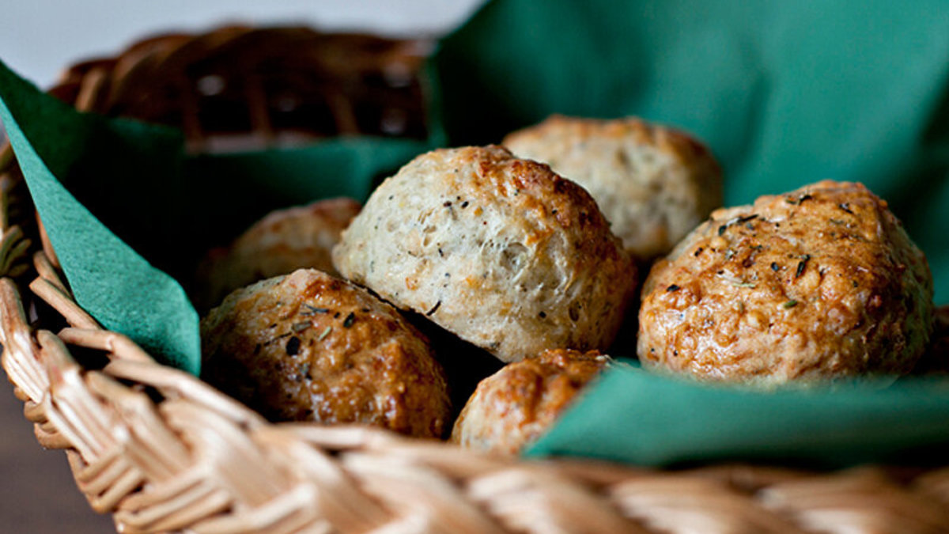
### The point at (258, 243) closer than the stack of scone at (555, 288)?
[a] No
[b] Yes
[a]

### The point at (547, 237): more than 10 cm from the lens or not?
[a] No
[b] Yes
[b]

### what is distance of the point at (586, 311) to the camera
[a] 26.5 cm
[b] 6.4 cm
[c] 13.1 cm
[a]

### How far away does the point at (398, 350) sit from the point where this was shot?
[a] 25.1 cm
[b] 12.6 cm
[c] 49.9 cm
[a]

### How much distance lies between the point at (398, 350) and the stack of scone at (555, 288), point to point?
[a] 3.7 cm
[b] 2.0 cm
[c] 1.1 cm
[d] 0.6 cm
[a]

